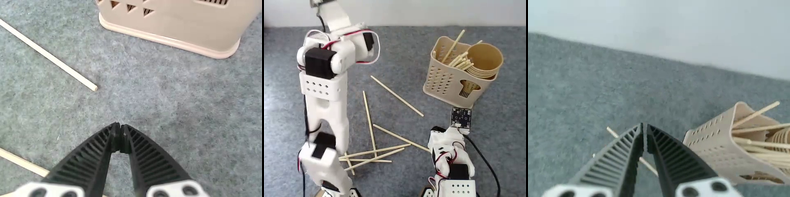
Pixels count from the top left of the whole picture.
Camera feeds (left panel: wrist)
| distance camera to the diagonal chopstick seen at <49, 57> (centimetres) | 19 |
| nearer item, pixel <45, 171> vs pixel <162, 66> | pixel <45, 171> |
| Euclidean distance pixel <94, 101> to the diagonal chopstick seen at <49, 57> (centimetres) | 7 |
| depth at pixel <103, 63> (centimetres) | 19 |
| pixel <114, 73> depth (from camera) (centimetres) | 18 |
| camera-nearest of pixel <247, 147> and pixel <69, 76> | pixel <247, 147> |
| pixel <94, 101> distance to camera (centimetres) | 17 |
